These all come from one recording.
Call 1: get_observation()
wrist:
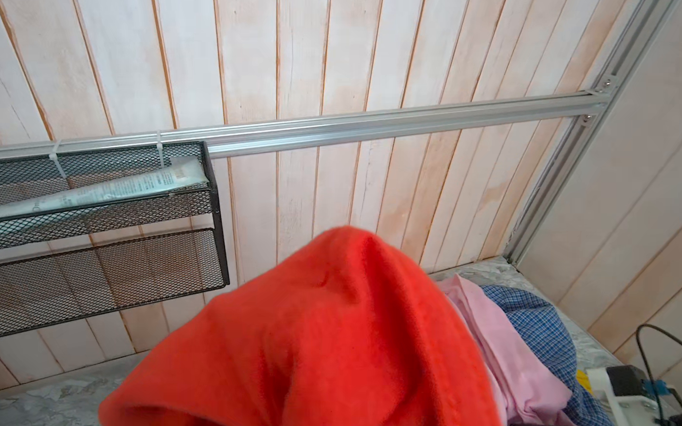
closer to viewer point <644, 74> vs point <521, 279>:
Point <644, 74>.
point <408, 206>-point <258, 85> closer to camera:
Point <258, 85>.
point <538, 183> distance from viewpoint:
31.1 in.
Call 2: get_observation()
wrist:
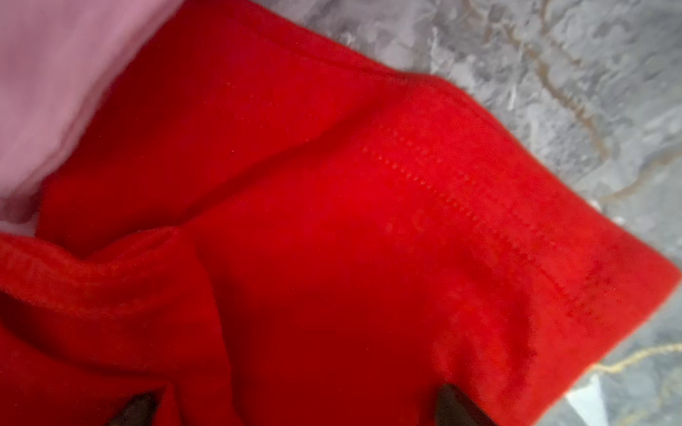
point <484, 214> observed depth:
3.7 in.
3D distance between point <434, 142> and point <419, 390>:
2.5 in.
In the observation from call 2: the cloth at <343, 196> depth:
3.6 in.
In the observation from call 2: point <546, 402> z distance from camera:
3.8 in.
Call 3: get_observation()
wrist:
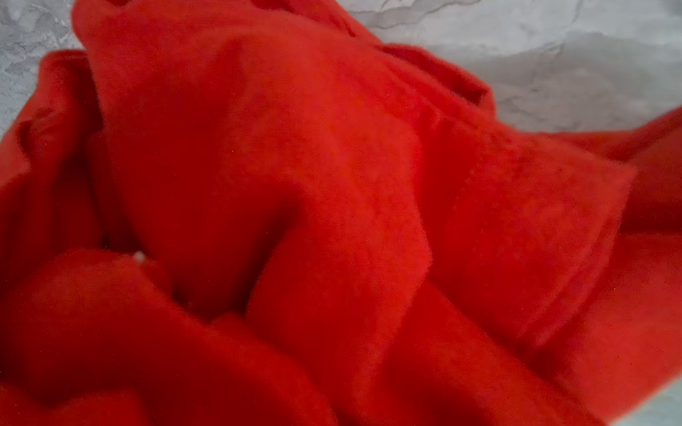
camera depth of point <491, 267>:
3.4 in.
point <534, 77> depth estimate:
4.8 in.
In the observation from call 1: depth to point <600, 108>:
26.8 in.
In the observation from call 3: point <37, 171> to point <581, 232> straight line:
5.3 in.
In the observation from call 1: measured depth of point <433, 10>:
18.4 in.
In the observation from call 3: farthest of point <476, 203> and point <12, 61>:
Point <12, 61>.
